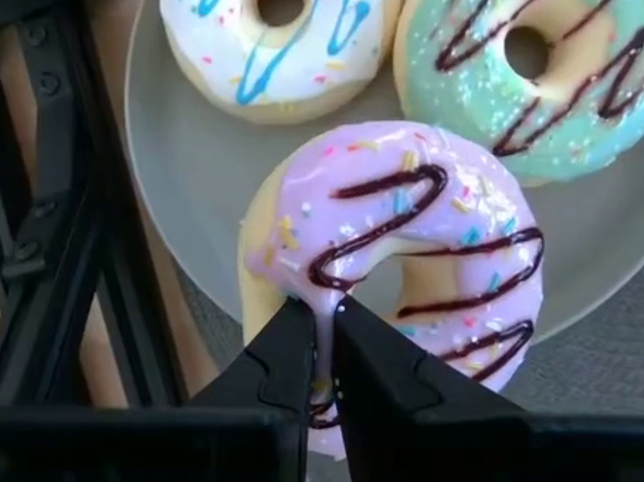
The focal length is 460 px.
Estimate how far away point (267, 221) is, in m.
0.10
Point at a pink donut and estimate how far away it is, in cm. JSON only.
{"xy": [413, 255], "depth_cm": 11.0}
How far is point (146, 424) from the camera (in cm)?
3.4
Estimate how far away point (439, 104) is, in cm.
13.9
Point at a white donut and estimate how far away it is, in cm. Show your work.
Position in the image: (278, 29)
Edge pixels: (170, 48), (379, 48)
Size in the image = 379 − 170 = 209 px
Physical size ≈ 7.1 cm
Distance = focal length × physical size / size in the image = 460 × 7.1 / 209 = 15.6 cm
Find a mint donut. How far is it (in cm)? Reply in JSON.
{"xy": [546, 64], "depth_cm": 14.7}
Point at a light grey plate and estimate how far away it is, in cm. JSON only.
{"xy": [186, 170], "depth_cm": 18.3}
